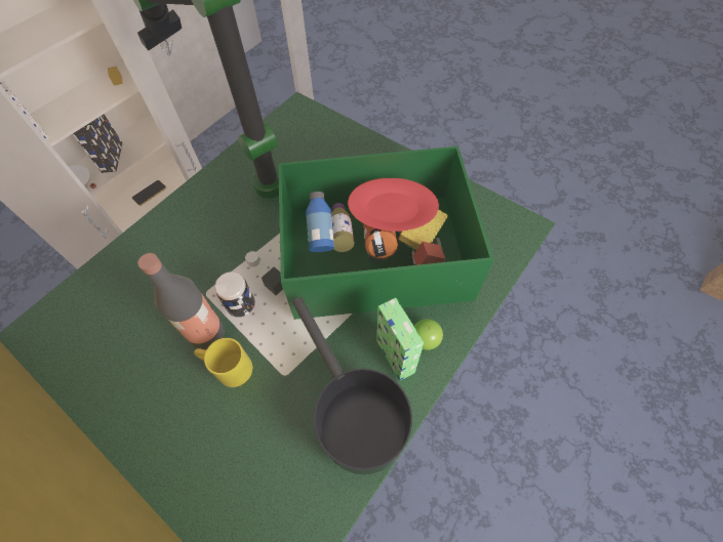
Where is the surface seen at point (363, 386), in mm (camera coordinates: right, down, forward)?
(4, 231, 885)

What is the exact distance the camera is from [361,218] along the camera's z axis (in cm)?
89.7

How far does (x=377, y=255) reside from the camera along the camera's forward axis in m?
0.91

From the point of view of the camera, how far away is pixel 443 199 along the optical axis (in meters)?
1.12

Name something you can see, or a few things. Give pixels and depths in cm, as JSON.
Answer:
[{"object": "jar", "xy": [235, 294], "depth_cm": 88.7}, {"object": "box", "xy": [398, 339], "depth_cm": 75.8}, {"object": "plate", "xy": [393, 204], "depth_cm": 95.2}, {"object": "bottle", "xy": [319, 223], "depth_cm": 88.6}]

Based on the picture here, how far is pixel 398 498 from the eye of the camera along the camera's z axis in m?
1.60

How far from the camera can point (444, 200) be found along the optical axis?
1119 mm

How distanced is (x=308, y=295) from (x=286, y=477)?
0.34 meters

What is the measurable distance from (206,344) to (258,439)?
22.0 cm

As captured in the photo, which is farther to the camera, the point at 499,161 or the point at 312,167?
the point at 499,161

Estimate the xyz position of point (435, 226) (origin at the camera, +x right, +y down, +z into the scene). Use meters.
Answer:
(0.158, -0.095, 0.954)

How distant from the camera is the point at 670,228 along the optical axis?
217.6cm

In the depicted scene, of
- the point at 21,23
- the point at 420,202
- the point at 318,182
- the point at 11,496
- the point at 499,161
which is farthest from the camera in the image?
the point at 499,161

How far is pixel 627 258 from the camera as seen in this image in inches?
82.48

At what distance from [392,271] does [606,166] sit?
2073mm

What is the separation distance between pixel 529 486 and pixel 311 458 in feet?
3.75

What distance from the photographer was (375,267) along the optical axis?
1.02 meters

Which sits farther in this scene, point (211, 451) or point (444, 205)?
point (444, 205)
